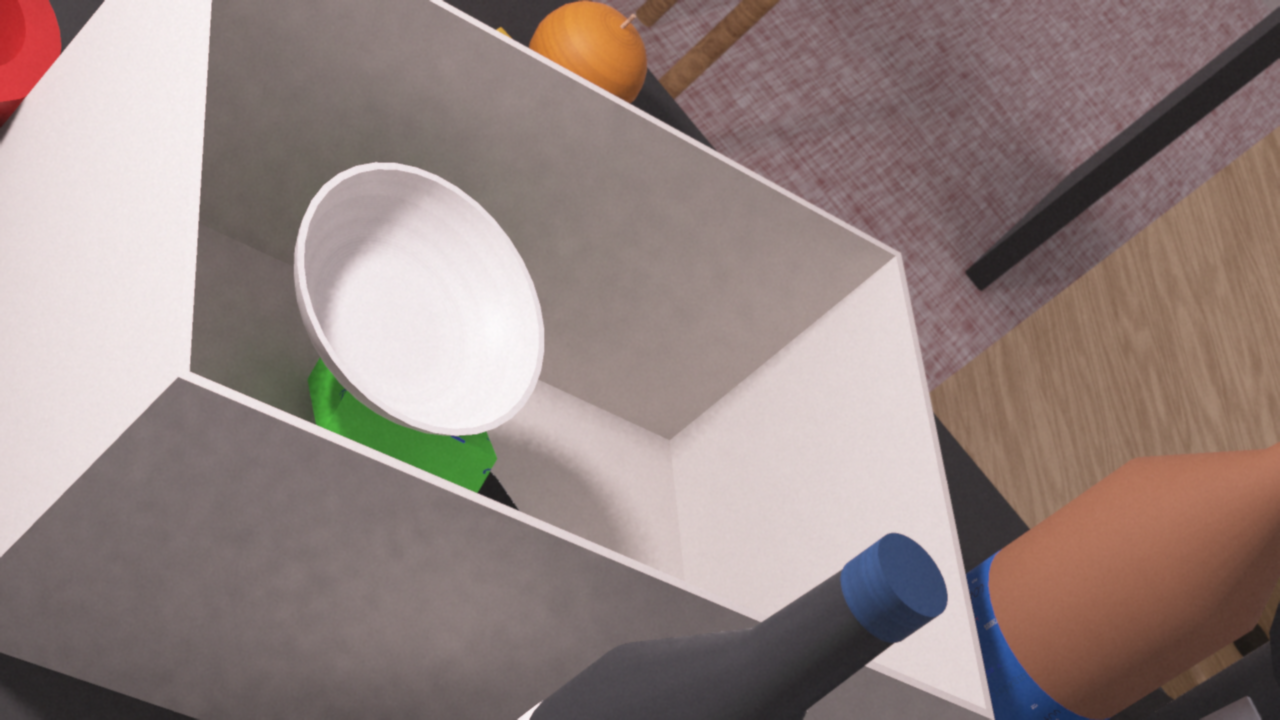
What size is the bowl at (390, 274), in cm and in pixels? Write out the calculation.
True size ≈ 12.2 cm
Endpoints: (314, 198), (522, 406)
Size in the image = √((522 - 314)² + (406 - 198)²) = 294 px
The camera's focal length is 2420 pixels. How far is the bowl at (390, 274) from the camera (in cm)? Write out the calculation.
Depth = focal length × true size / size in the image = 2420 × 12.2 / 294 = 100.4 cm
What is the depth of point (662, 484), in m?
1.211
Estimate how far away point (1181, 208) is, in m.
2.493
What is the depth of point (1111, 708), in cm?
105.3
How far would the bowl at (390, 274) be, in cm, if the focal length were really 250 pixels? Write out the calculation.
Depth = focal length × true size / size in the image = 250 × 12.2 / 294 = 10.4 cm
